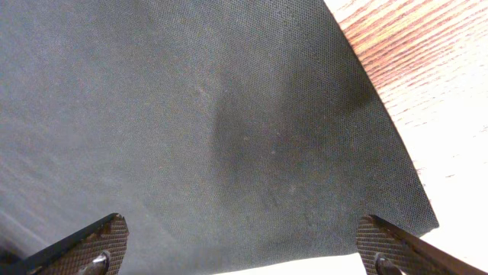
After a 40 mm push forward along its pointing axis, is the end effector still shy of the grey garment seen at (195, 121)? (Y/N)
Y.
How far left or right of the fingertips is the grey garment? Use mm.
30 mm left.
